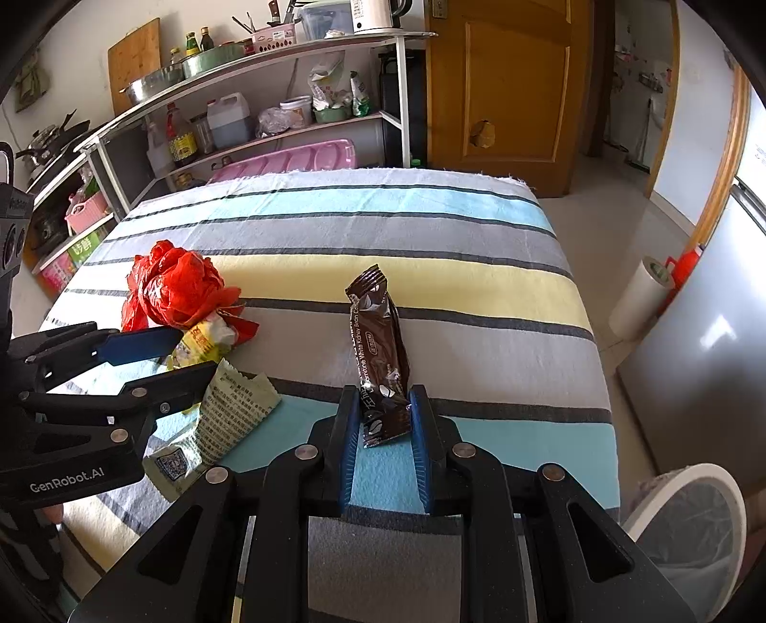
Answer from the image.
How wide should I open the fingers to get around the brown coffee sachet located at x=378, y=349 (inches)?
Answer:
Around 0.9 inches across.
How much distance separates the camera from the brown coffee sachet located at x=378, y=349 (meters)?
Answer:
Around 0.134 meters.
